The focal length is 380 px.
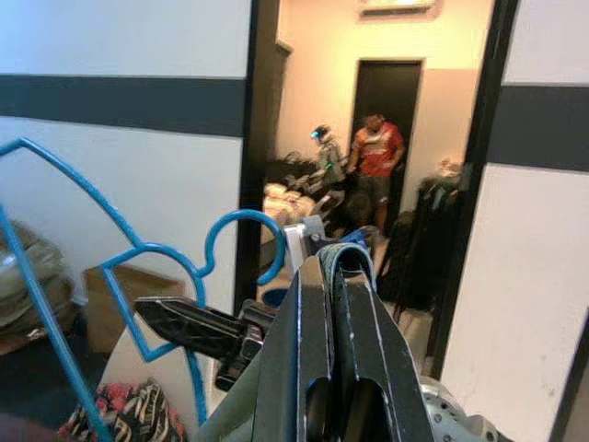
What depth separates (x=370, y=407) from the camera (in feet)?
0.214

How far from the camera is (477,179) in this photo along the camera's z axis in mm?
1004

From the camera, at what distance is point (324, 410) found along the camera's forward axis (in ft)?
0.209

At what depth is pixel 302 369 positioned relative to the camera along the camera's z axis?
0.220ft

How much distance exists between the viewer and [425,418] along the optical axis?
0.205ft

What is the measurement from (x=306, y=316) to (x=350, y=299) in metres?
0.011

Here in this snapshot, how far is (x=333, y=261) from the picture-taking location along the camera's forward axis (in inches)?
3.79

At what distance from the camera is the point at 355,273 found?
92 millimetres

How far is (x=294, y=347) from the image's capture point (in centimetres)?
7.2

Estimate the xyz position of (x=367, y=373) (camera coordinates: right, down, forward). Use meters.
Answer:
(0.012, 0.027, 0.066)

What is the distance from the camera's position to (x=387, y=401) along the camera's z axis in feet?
0.208

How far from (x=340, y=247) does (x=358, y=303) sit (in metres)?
0.022

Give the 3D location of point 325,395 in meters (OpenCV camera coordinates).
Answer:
(0.004, 0.031, 0.065)

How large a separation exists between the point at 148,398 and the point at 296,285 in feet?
2.621

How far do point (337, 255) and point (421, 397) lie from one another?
0.133 feet

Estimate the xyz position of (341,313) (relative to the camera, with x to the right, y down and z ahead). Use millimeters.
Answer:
(9, 20, 80)
